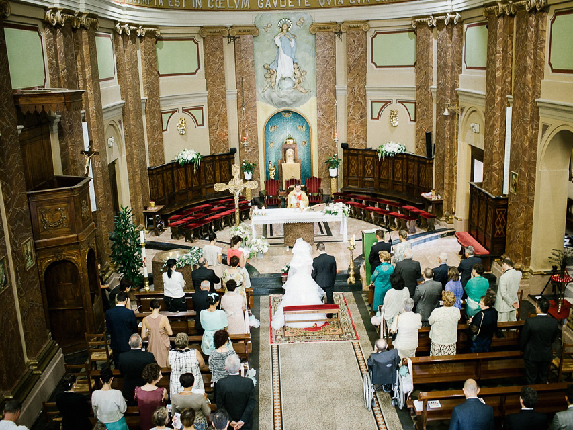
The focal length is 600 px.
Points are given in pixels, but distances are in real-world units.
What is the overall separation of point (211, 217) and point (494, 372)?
1110 cm

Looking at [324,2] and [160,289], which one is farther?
[324,2]

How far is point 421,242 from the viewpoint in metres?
16.5

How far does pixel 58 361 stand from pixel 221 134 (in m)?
12.4

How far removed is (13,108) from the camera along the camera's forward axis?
921cm

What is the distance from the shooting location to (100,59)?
14875mm

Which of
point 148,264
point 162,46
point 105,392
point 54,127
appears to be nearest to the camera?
point 105,392

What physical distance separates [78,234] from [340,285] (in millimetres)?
6023

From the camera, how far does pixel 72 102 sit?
32.4 feet

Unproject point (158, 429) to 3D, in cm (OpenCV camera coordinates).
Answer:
(-131, 221, 618)

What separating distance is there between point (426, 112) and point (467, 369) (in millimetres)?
11580

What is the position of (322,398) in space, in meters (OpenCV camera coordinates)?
(0.55, 2.81, 9.19)

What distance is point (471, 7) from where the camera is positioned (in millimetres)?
15160

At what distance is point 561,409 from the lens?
25.8ft

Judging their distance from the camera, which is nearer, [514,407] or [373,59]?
[514,407]

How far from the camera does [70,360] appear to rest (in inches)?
428

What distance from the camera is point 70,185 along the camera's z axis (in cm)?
1139

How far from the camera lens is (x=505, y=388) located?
788cm

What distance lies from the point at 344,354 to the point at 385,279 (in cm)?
161

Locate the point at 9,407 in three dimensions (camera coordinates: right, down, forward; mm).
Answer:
(-2969, 2060, 6470)

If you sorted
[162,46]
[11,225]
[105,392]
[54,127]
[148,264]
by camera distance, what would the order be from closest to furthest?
1. [105,392]
2. [11,225]
3. [54,127]
4. [148,264]
5. [162,46]

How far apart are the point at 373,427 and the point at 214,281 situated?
12.9ft

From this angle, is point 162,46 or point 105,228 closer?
point 105,228
